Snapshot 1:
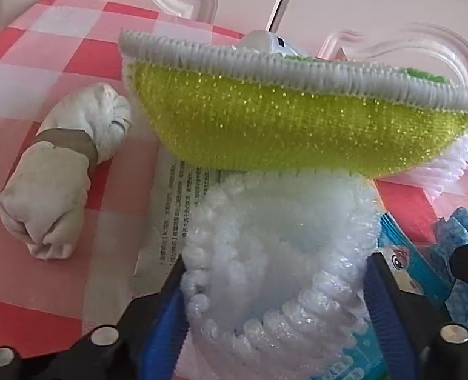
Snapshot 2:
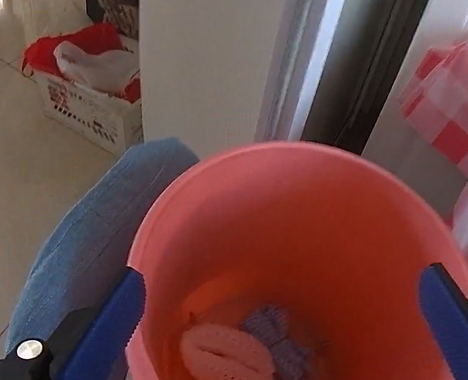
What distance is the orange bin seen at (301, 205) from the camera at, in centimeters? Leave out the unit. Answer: 27.9
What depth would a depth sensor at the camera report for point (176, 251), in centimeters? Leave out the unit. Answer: 24.6
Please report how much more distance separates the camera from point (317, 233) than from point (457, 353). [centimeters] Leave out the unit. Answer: 22.0
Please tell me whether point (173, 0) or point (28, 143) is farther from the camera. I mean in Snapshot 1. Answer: point (173, 0)
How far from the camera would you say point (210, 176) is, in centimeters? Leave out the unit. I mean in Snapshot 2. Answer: 23.0
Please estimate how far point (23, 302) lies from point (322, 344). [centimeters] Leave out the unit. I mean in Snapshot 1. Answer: 11.8
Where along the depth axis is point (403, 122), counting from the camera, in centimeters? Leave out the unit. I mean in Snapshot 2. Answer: 58.2
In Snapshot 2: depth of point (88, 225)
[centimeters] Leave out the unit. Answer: 22.4
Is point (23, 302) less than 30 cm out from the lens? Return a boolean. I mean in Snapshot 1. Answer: True
